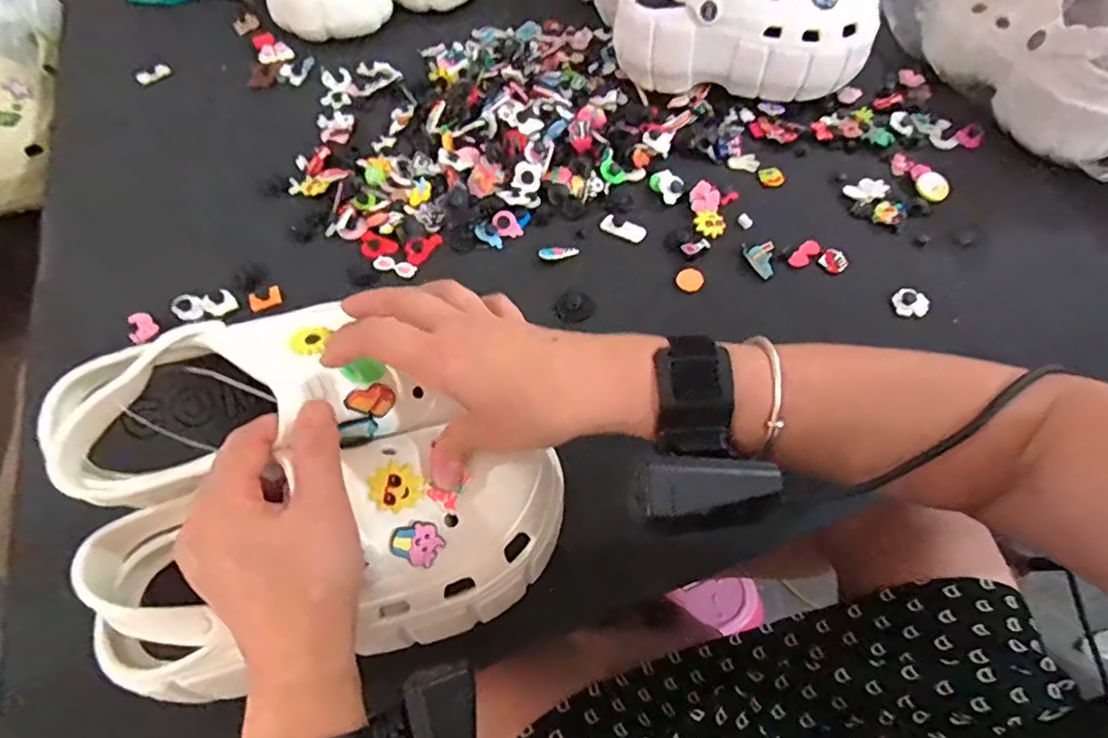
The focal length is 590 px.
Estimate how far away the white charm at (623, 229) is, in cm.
52.5
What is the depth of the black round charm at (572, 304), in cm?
48.8
